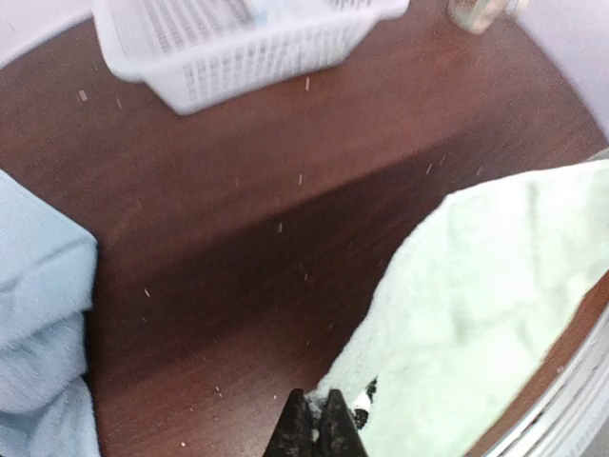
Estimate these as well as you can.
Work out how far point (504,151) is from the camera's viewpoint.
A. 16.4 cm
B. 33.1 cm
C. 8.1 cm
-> B. 33.1 cm
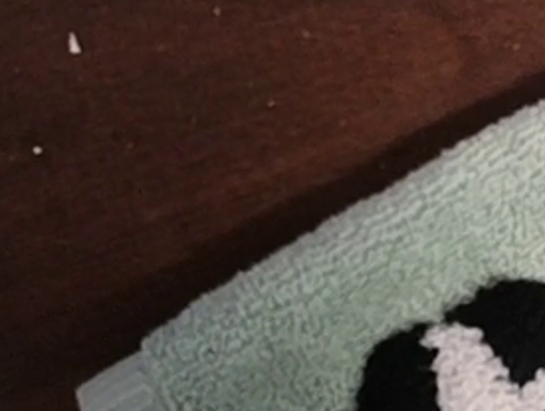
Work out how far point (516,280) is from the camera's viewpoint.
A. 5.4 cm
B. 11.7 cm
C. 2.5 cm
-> B. 11.7 cm
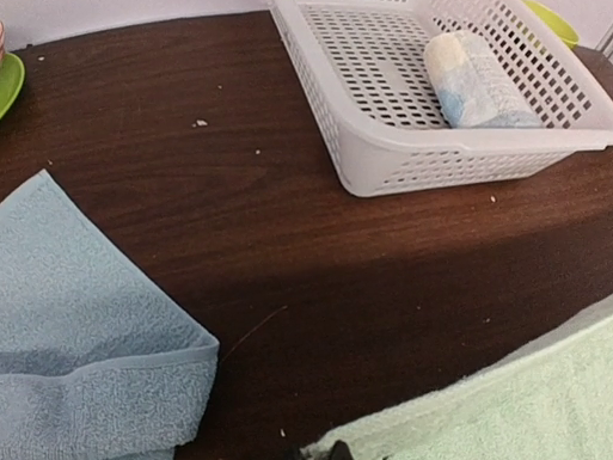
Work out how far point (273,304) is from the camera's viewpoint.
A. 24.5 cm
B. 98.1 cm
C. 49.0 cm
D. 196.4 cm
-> A. 24.5 cm
